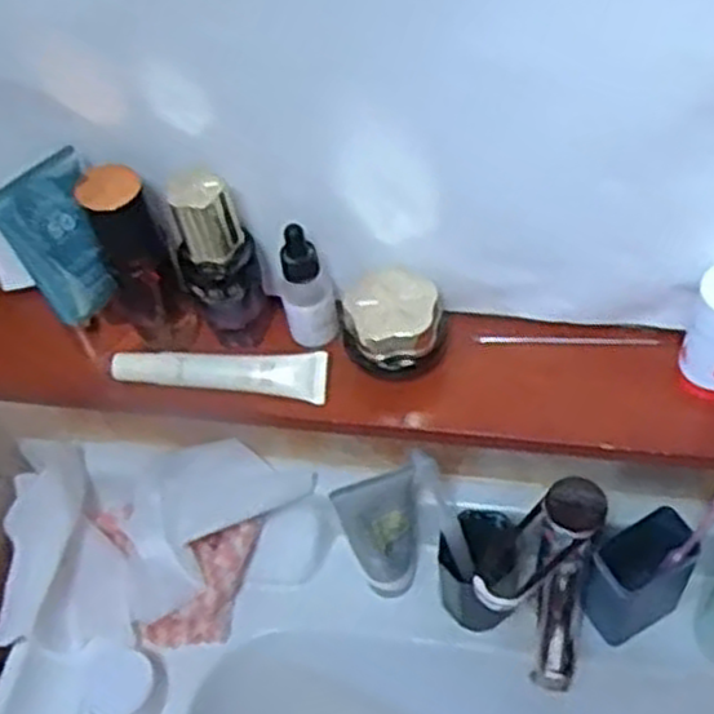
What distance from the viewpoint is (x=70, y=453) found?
0.77 m

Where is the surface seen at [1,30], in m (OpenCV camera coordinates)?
(-0.156, -0.144, 0.447)

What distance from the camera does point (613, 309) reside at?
527mm

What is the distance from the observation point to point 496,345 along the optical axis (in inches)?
21.67

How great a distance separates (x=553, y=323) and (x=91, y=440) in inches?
15.96

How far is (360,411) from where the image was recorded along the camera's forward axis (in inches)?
21.27

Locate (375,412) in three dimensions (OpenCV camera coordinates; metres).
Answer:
(0.011, 0.031, 0.541)

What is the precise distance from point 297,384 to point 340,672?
1.118ft

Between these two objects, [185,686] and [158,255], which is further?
[185,686]

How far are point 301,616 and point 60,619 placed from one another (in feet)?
0.59

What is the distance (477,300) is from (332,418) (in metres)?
0.11

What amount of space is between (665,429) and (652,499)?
17.2 centimetres

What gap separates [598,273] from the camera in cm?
50.9

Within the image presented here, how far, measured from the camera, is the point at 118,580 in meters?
0.77

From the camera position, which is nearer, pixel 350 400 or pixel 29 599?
pixel 350 400

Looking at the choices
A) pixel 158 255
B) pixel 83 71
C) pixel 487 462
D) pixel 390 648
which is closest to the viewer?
pixel 83 71

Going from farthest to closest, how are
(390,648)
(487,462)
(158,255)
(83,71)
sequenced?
(390,648)
(487,462)
(158,255)
(83,71)

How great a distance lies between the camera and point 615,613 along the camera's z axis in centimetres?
70.2

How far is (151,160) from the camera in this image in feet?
1.65

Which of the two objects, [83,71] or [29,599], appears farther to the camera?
[29,599]

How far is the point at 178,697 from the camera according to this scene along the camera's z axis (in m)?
0.74

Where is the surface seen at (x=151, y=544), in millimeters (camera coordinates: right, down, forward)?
(-157, 145, 759)

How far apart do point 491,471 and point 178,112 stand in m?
0.36
